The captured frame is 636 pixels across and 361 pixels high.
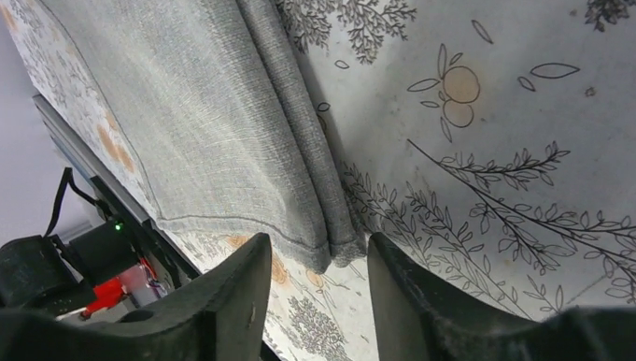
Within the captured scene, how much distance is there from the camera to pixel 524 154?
0.10m

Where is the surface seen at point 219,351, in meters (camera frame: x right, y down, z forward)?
(-0.017, 0.030, 0.070)

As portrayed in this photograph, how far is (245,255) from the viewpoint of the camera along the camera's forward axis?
0.11 m

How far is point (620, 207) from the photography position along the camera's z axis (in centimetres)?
8.8

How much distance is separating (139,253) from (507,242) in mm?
451

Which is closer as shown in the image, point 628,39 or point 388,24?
point 628,39

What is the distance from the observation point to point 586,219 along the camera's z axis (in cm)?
9.4

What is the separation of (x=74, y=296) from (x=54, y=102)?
24.4cm

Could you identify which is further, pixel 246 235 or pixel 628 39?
pixel 246 235

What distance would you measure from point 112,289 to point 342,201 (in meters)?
0.90

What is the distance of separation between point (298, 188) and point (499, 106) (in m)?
0.07

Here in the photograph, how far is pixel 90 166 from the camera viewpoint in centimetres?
52.5

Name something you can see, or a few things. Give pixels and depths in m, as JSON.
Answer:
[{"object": "thick ridge", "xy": [295, 129], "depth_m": 0.144}]

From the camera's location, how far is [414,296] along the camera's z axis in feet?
0.28

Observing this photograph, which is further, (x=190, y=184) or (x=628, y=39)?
(x=190, y=184)

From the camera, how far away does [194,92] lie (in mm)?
195

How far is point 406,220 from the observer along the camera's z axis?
0.456ft

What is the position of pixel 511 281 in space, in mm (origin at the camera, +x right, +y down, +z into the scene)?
(57, 30, 118)
